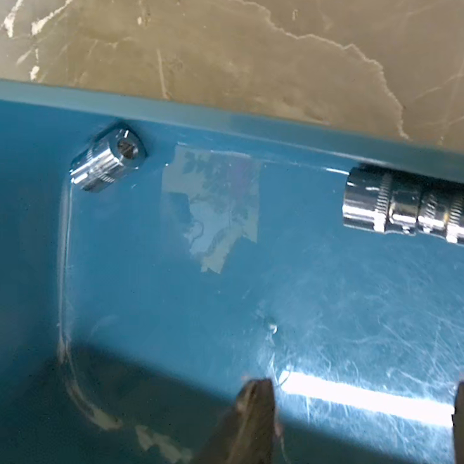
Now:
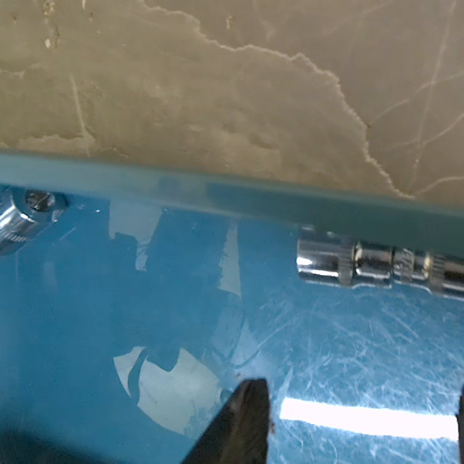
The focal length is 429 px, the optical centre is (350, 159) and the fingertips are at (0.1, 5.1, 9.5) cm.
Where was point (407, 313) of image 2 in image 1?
[425, 260]
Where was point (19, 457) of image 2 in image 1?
[88, 364]
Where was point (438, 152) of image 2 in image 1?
[460, 132]
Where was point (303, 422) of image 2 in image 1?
[332, 345]
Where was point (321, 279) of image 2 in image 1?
[360, 224]
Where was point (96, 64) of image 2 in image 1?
[179, 41]
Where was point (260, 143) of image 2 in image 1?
[312, 115]
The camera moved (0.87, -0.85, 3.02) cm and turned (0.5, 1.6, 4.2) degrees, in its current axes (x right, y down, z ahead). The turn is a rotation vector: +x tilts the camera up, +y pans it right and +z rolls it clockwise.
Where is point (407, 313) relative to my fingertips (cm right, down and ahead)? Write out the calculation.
Match in image 1: (425, 260)
Lens distortion: small
With the camera's turn undone = (425, 260) rotated by (-0.5, -1.6, -4.2) degrees = (420, 258)
Parallax in y = 258 − 313 = -55 px
Pixels from centre = 258 − 159 = 99 px
Depth = (focal length × move down − pixels from centre × move ahead) / parallax = (429 × (-0.85) − 99 × 3.02) / (-55) = (-364.65 − 298.98) / (-55) = -663.63 / (-55) = 12.1 cm
Right of the camera ≈ 1.6 cm
Down from the camera ≈ 4.0 cm
Offset = (right, down, depth) − fingertips = (1.6, 4.0, 12.1) − (0.1, 5.1, 9.5) = (1.5, -1.1, 2.6) cm
Is that point where the fingertips would close? no
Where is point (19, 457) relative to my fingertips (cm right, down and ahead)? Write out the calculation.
Match in image 1: (88, 364)
Lens distortion: small
With the camera's turn undone = (88, 364) rotated by (-0.5, -1.6, -4.2) degrees = (86, 392)
Parallax in x = 86 − 19 = 67 px
Pixels from centre = 86 − 350 = -264 px
Depth = (focal length × move right − pixels from centre × move ahead) / parallax = (429 × 0.87 − (-264) × 3.02) / 67 = (373.23 − (-797.28)) / 67 = 1170.51 / 67 = 17.5 cm
Right of the camera ≈ -13.6 cm
Down from the camera ≈ 11.4 cm
Offset = (right, down, depth) − fingertips = (-13.6, 11.4, 17.5) − (0.1, 5.1, 9.5) = (-13.7, 6.3, 8.0) cm
Is that point where the fingertips would close? no
